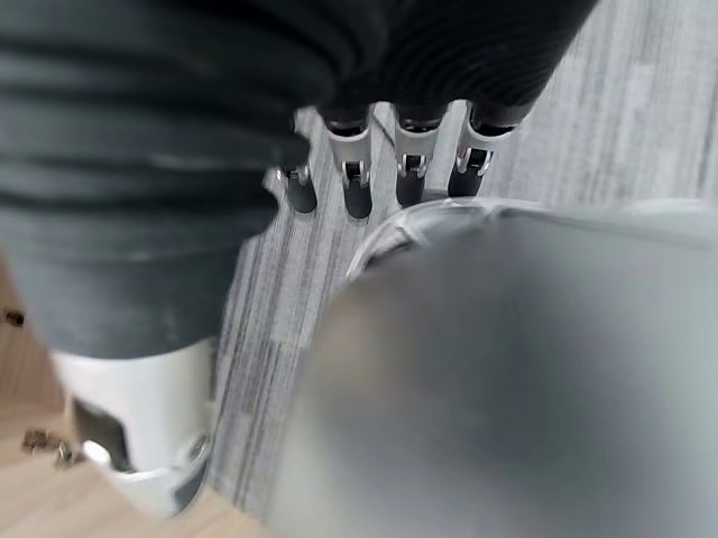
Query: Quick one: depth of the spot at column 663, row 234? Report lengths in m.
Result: about 0.17 m
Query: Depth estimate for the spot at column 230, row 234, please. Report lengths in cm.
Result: about 6 cm
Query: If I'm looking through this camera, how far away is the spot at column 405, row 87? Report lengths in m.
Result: about 0.08 m
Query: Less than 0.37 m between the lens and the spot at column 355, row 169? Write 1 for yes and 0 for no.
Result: 1
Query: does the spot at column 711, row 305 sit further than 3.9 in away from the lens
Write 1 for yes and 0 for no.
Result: 1
